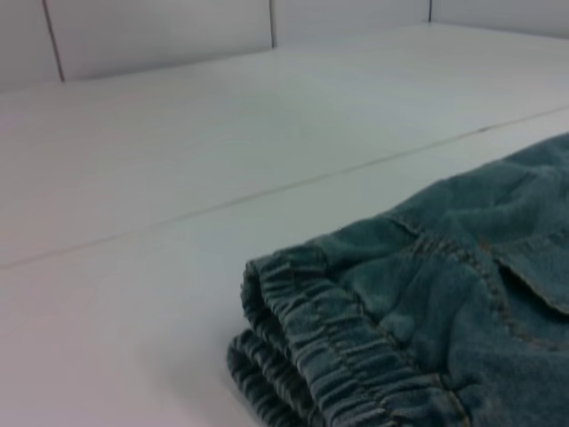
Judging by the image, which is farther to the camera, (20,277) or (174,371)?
(20,277)

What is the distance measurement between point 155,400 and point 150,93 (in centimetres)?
61.2

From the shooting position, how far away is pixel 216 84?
81.3cm

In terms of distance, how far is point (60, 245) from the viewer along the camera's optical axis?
0.390 m

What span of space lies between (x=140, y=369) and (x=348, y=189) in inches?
9.36

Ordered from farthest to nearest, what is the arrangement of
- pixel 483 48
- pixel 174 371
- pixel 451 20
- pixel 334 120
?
pixel 451 20 > pixel 483 48 > pixel 334 120 > pixel 174 371

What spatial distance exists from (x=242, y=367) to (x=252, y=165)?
284 mm

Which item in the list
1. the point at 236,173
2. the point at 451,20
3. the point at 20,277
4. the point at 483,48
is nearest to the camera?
the point at 20,277

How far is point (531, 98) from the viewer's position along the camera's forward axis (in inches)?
25.73

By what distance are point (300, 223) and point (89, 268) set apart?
5.84 inches

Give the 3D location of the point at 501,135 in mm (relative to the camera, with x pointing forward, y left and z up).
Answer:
(544, -222, 80)

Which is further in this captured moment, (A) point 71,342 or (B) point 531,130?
(B) point 531,130

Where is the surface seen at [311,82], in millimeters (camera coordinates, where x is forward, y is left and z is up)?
(792, -48, 196)

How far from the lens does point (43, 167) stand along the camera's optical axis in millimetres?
539

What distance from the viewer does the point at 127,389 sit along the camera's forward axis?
25.6 centimetres

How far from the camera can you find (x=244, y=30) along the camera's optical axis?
39.42 inches

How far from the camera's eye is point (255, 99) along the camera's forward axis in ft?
2.388

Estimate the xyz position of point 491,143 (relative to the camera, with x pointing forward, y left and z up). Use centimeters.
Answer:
(52.4, -20.4, 7.0)

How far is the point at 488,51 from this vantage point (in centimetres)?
90.6

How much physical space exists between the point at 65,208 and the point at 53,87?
0.499 meters

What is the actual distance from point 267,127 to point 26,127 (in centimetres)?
30.1

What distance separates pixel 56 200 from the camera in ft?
1.520
